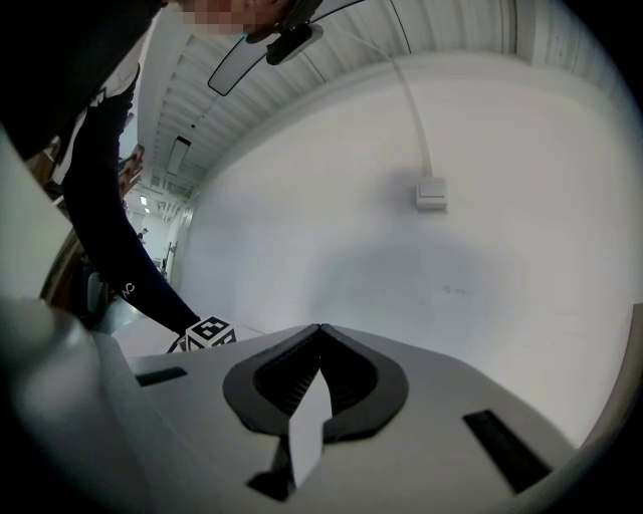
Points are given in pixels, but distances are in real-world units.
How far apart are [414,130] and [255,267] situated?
91.3cm

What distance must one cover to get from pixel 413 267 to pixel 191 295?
6.627 feet

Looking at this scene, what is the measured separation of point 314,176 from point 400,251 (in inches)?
18.77

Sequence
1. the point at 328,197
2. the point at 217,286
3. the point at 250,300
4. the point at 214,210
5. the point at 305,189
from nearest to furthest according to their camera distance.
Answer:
the point at 328,197, the point at 305,189, the point at 250,300, the point at 217,286, the point at 214,210

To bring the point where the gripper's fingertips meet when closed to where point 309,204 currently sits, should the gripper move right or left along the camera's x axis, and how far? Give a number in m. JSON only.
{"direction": "left", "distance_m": 0.039}

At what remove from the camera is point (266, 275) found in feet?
2.24

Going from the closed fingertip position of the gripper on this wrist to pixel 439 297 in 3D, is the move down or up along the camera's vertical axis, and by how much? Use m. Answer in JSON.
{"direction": "down", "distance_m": 0.056}

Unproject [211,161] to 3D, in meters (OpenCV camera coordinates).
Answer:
(-1.771, -1.495, 1.919)

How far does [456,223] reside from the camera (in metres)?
0.31

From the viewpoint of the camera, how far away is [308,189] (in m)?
0.63

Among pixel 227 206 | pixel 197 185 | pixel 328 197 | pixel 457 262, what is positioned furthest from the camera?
pixel 197 185

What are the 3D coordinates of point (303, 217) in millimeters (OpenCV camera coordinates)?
(-71, -149, 614)

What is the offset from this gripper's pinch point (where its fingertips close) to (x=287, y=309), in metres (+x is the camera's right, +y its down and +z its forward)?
(-0.125, 0.169, 0.467)

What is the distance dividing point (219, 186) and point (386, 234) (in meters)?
1.78

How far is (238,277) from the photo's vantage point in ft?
2.71

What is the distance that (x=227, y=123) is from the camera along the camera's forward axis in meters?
1.24

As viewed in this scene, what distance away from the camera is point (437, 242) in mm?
337

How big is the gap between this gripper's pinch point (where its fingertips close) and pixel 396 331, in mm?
355

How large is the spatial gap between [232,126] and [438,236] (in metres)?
2.15

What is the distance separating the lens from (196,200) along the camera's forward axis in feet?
6.71

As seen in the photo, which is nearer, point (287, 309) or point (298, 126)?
point (287, 309)

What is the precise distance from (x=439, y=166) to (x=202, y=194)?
2.67 m

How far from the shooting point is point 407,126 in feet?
1.38

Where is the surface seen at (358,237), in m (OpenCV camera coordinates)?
(0.115, -0.050, 0.466)

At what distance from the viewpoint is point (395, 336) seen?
351 millimetres

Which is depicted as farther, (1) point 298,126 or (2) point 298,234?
(1) point 298,126
